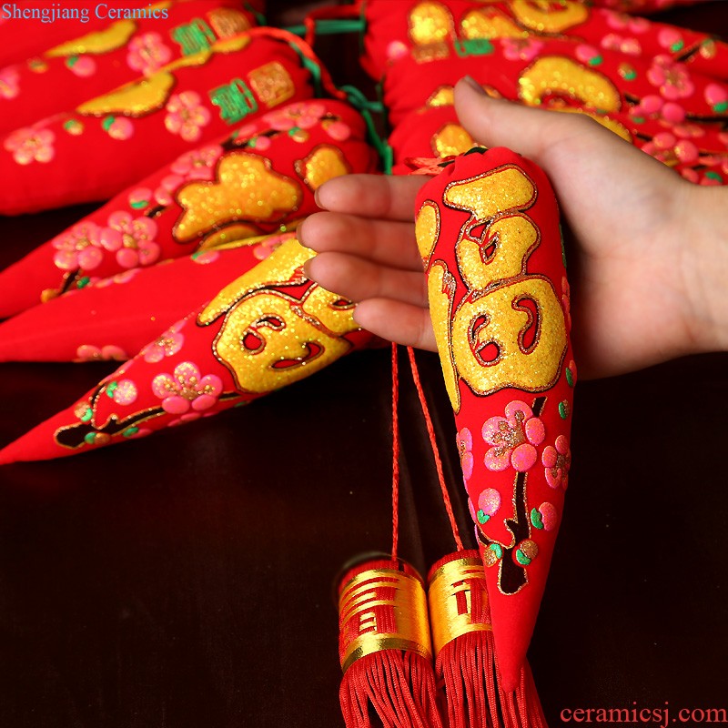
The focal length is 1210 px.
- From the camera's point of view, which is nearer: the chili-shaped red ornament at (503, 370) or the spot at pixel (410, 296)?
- the chili-shaped red ornament at (503, 370)
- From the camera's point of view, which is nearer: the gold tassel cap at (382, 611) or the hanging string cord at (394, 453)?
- the gold tassel cap
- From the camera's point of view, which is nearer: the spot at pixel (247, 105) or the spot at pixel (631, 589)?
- the spot at pixel (631, 589)
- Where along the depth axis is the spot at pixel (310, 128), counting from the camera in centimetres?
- approximately 67.8 cm
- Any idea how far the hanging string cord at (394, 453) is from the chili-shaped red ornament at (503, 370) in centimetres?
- approximately 9.8 cm
